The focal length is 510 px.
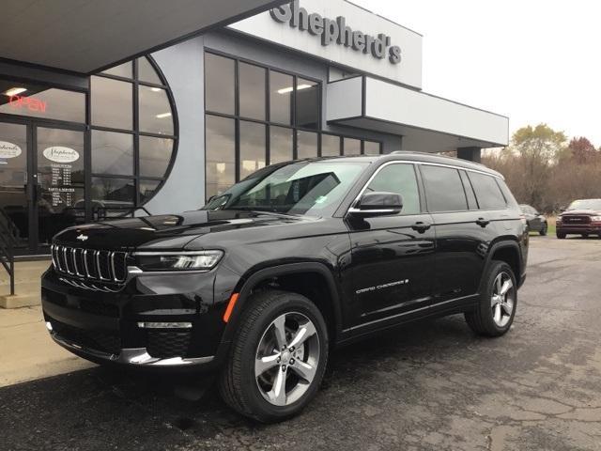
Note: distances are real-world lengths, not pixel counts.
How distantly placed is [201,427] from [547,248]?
53.0ft

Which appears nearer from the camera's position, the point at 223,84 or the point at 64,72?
the point at 64,72

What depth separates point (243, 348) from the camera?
2.97 meters

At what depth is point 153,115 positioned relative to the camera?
11586 mm

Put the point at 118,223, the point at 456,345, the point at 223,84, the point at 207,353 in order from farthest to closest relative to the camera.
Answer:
the point at 223,84 → the point at 456,345 → the point at 118,223 → the point at 207,353

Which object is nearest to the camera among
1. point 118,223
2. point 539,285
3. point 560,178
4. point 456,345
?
point 118,223

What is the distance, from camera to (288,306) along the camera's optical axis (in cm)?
320

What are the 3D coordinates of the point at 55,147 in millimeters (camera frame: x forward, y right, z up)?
(9555, -4621, 1481)

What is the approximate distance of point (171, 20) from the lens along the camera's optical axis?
291 inches

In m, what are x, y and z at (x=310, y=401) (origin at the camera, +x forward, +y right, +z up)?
(3.51, 0.07, -1.22)

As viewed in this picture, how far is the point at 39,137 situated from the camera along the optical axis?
9328 mm

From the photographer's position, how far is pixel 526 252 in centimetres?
588

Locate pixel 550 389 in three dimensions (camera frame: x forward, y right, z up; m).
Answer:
(3.90, 1.93, -1.26)

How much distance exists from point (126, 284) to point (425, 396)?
2.28 meters

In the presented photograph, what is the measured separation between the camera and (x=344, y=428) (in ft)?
10.4

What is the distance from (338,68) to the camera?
1627cm

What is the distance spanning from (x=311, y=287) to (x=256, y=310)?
579 mm

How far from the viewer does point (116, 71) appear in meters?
10.9

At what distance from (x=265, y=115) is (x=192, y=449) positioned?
12.2m

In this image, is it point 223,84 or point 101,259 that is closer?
point 101,259

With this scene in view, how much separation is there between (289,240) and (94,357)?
1.38 m

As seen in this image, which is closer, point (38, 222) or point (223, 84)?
point (38, 222)

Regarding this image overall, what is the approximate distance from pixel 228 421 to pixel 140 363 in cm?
79
